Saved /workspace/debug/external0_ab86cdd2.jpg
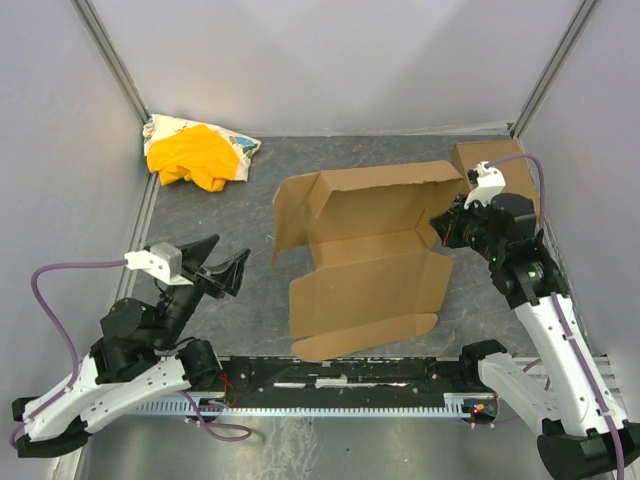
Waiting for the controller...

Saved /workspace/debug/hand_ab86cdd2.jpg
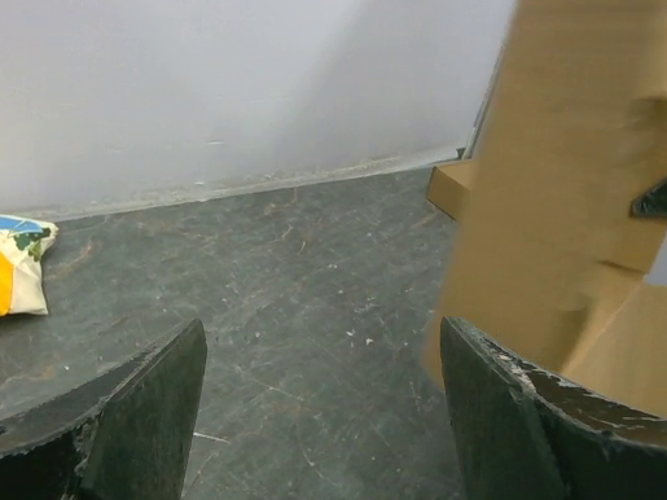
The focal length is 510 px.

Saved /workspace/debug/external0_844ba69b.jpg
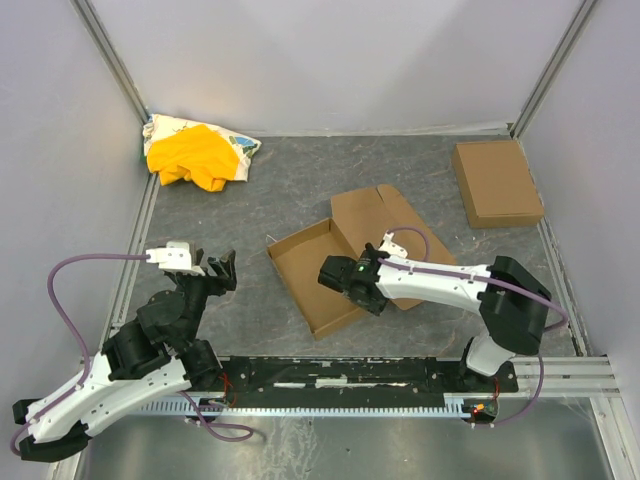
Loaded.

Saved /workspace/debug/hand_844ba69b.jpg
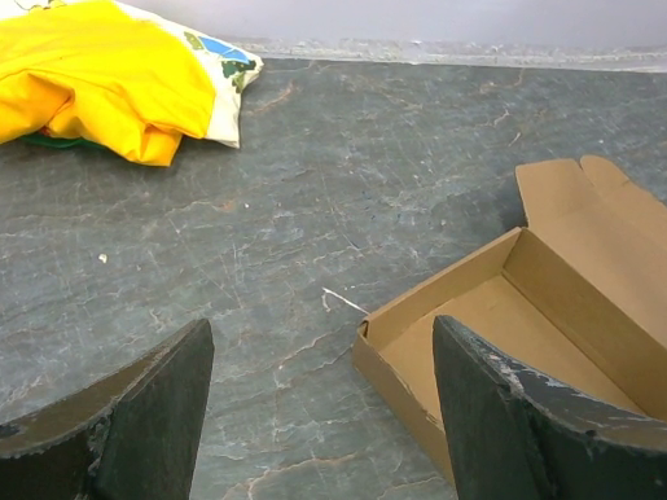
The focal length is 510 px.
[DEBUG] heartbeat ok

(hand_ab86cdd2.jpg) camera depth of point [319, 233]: 76.8 cm
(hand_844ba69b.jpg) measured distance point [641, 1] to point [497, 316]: 54.5 cm
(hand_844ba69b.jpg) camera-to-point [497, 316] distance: 46.1 cm
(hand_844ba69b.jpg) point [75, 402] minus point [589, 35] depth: -64.3 cm
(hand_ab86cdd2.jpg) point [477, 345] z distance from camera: 11.6 cm
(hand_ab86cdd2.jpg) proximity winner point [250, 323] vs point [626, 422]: Point [626, 422]
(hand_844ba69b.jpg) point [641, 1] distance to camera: 70.6 cm
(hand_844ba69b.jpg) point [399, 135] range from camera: 60.5 cm
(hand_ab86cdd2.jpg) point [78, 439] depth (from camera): 7.2 cm
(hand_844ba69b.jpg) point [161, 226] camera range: 48.2 cm
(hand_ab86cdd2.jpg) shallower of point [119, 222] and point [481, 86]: Point [119, 222]
